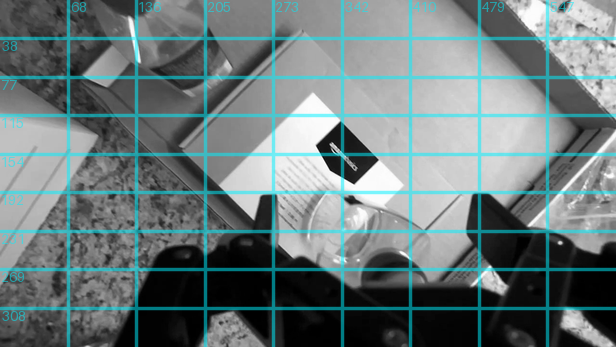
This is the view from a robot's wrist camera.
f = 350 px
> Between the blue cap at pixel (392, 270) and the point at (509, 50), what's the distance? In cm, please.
31.1 centimetres
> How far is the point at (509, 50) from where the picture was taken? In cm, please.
36.5 centimetres
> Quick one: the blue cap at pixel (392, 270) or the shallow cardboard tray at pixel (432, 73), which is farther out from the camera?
the shallow cardboard tray
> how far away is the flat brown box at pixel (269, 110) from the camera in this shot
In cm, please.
33.6 centimetres
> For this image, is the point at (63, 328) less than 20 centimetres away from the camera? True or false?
false
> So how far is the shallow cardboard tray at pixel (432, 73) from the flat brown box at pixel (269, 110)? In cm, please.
17.6 centimetres
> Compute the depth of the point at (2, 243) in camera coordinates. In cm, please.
31.6 centimetres
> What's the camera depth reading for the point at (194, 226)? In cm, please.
36.6 centimetres
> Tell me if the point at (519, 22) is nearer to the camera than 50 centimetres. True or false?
true
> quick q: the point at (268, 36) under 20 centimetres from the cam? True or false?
false
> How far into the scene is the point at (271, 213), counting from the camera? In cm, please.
13.6 centimetres
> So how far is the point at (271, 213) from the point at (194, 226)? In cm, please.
25.6 centimetres
